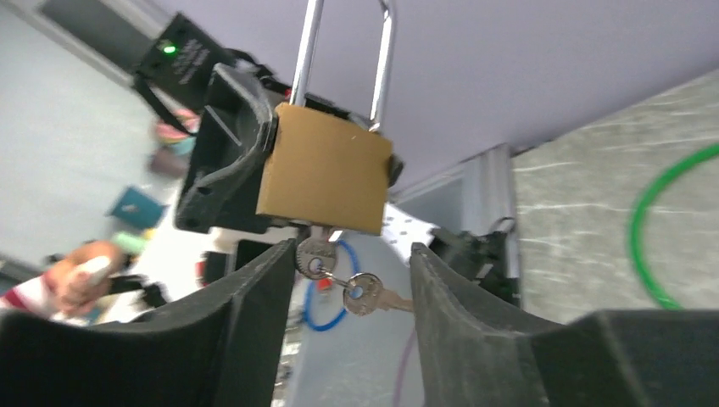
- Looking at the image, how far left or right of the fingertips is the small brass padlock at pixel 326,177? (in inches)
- About 0.4 in left, I think.
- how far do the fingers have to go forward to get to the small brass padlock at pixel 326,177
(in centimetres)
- 2.4 cm along the approach axis.
